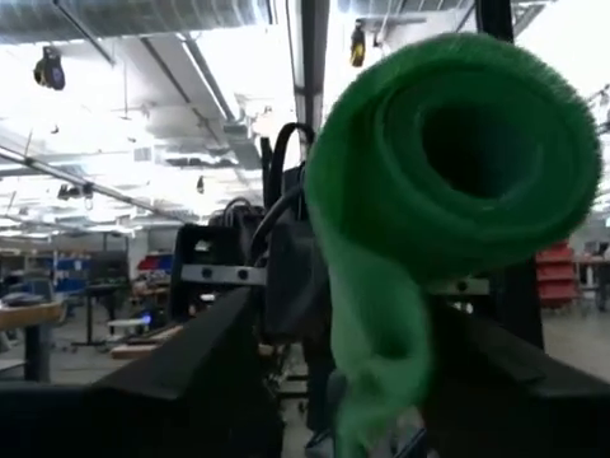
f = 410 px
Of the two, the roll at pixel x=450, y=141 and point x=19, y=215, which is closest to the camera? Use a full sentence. Between the roll at pixel x=450, y=141 and point x=19, y=215, the one more in the foreground is the roll at pixel x=450, y=141.
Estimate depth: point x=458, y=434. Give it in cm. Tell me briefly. Point x=458, y=434 has a depth from the camera of 7.7 cm.
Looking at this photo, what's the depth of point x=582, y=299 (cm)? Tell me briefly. Point x=582, y=299 sits 525.0 cm from the camera.
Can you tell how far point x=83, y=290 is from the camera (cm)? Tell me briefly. Along the camera's viewing axis, point x=83, y=290 is 505.7 cm out.
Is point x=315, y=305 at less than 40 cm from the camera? Yes.
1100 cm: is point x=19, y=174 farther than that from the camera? No.
